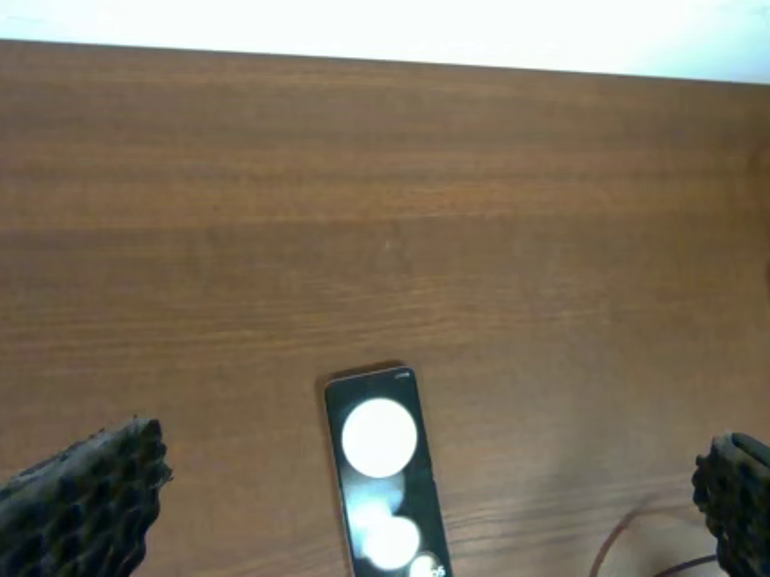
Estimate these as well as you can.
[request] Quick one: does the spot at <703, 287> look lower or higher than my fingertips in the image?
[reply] higher
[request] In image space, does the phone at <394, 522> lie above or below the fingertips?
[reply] below
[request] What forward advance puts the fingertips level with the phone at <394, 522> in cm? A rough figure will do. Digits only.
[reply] 22
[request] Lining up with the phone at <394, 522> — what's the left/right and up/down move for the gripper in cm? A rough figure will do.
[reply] 4 left, 29 down
